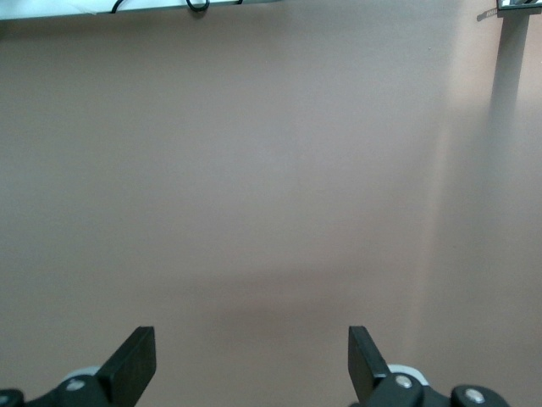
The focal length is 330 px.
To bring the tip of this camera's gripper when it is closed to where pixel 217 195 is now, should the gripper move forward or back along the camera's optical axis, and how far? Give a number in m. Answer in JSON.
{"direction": "forward", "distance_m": 0.421}

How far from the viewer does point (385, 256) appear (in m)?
0.59

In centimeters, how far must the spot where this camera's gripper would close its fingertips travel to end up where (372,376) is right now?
6.8

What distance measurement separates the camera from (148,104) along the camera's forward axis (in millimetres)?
580

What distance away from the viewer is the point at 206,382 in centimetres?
59.8

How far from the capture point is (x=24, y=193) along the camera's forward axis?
58.7 cm

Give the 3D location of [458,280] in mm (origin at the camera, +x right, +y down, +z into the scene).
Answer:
(334, 132, 588)

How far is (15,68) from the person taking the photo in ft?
1.90

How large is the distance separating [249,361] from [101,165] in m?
0.44

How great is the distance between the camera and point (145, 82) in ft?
1.90

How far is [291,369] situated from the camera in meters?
0.60

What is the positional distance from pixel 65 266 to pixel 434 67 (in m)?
0.75

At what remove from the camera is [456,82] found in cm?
57.3

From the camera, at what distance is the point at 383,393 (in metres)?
0.10

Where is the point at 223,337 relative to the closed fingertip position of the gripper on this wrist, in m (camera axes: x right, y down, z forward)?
(-0.082, 0.175, 0.431)

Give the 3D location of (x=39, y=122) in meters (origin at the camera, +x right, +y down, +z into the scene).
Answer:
(-0.420, -0.151, 0.582)

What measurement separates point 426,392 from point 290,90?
54.3 centimetres

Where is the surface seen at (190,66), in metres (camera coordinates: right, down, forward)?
(-0.146, -0.248, 0.577)

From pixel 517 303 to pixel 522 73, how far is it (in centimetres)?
41.0

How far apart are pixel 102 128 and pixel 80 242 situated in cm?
20.8

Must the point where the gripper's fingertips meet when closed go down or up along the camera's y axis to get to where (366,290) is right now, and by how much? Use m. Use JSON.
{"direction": "down", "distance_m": 0.087}

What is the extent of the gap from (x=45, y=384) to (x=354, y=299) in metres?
0.59
